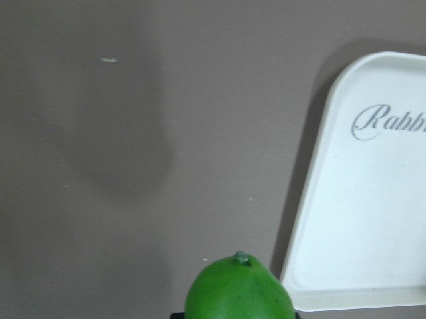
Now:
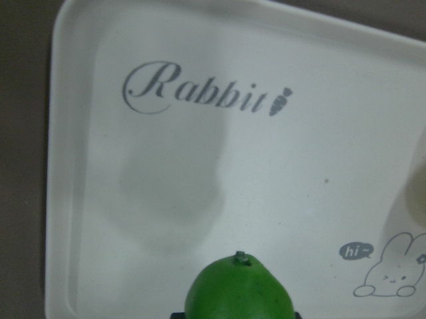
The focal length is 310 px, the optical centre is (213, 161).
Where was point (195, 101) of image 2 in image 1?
[395, 128]
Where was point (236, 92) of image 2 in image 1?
[422, 119]
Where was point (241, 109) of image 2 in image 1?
[423, 131]
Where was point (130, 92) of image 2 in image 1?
[356, 126]
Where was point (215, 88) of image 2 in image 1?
[409, 118]
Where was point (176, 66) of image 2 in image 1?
[388, 106]
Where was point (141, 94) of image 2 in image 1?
[363, 127]
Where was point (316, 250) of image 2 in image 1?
out of view
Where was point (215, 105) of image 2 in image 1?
[408, 130]
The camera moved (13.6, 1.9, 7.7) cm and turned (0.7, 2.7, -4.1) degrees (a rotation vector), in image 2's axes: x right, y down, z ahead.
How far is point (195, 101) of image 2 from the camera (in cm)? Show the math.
Match in image 1: (395, 128)
Lens distortion: small
Without the rotation = (395, 128) rotated by (-0.7, -2.7, 4.1) degrees = (377, 145)
Shift in x = 377 - 195 = 182 px
Pixels from centre = 377 - 213 = 164 px
Depth = (focal length × move right - pixels from centre × move ahead) / shift = (310 × 13.6 - 164 × 7.7) / 182 = (4216 - 1262.8) / 182 = 2953.2 / 182 = 16.2 cm
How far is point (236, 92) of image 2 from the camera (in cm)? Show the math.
Match in image 1: (422, 119)
Lens distortion: small
Without the rotation = (422, 119) rotated by (-0.7, -2.7, 4.1) degrees = (403, 138)
Shift in x = 403 - 236 = 167 px
Pixels from centre = 403 - 213 = 190 px
Depth = (focal length × move right - pixels from centre × move ahead) / shift = (310 × 13.6 - 190 × 7.7) / 167 = (4216 - 1463) / 167 = 2753 / 167 = 16.5 cm
